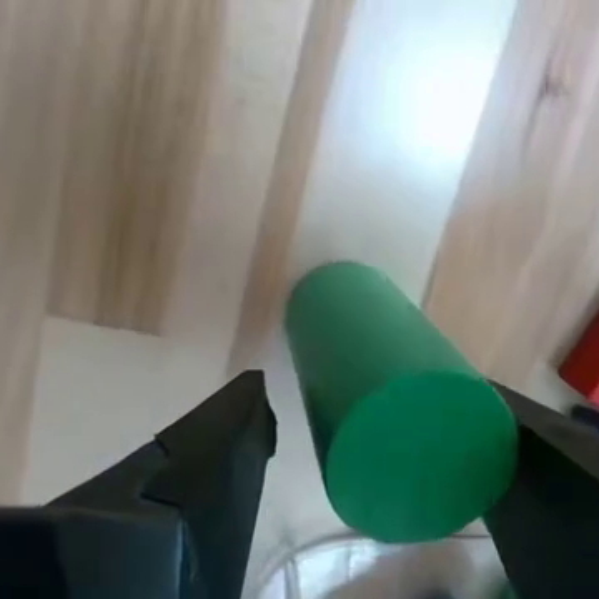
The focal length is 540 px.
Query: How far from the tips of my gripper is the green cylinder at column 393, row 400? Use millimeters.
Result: 37 mm from the fingertips.
